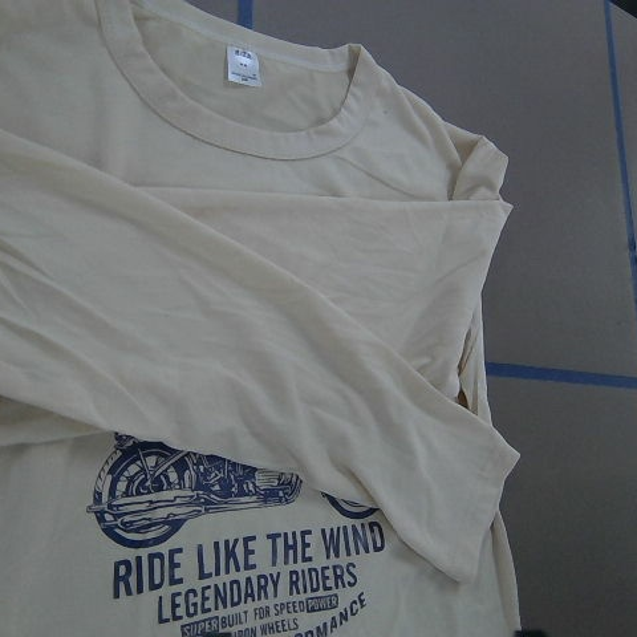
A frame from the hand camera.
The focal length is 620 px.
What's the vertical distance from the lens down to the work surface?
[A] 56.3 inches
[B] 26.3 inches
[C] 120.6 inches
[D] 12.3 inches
[D]

